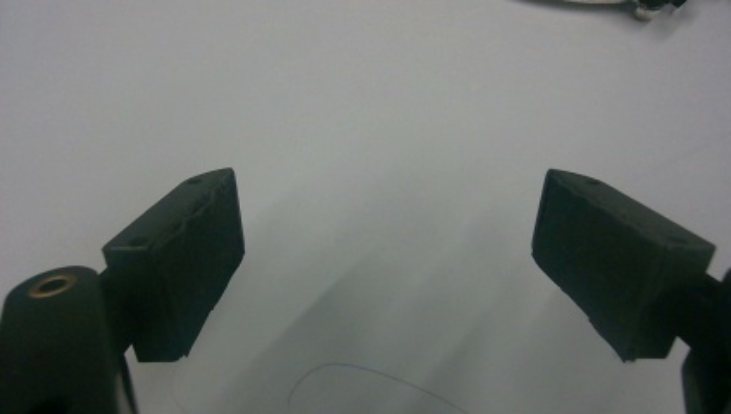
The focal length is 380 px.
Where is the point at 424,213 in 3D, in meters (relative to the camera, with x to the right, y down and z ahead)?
(0.022, 0.002, 0.140)

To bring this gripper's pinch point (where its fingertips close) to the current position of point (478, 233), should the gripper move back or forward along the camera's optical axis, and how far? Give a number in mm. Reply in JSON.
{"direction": "forward", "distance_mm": 26}

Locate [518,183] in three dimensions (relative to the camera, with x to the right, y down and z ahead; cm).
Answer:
(5.9, -0.9, 14.5)

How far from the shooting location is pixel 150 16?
0.732ft

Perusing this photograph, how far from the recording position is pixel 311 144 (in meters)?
0.161

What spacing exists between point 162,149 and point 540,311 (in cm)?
16.2

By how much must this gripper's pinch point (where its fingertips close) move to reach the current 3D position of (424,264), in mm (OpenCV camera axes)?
(16, 24, 21)

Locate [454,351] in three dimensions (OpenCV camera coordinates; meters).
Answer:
(0.027, 0.043, 0.113)

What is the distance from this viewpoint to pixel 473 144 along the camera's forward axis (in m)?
0.157

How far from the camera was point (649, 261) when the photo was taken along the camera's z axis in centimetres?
6.6

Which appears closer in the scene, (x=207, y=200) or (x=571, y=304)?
(x=207, y=200)

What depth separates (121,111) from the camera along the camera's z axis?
177 mm

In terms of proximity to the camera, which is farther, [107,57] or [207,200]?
[107,57]

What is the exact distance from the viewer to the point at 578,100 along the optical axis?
0.168m

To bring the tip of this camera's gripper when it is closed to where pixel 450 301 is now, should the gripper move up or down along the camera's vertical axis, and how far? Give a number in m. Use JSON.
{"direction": "down", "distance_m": 0.035}

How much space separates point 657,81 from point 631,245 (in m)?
0.150

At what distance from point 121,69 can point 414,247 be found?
0.181m

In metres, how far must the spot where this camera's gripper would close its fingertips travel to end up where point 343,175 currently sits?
0.046

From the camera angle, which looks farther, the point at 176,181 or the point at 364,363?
the point at 176,181

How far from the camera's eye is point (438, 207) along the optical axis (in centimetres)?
14.1

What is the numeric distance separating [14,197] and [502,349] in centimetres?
19.4

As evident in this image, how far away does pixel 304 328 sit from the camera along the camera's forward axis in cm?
11.8

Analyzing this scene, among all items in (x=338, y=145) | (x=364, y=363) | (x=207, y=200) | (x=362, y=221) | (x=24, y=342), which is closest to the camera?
(x=24, y=342)

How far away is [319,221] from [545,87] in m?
0.124

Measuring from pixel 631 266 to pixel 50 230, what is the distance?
18.5cm

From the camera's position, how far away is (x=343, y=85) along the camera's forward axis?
18.1 centimetres

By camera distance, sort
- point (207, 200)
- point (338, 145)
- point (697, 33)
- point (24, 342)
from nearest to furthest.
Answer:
point (24, 342) → point (207, 200) → point (338, 145) → point (697, 33)
